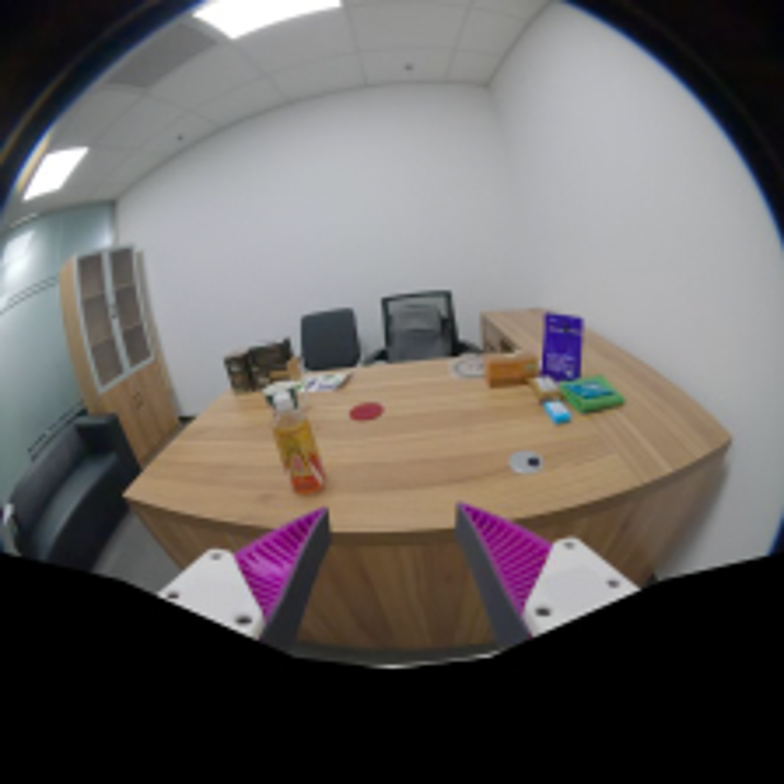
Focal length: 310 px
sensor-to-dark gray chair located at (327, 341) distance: 190.6cm
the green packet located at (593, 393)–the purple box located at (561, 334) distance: 19.7cm
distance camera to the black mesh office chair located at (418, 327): 161.1cm
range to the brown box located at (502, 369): 81.0cm
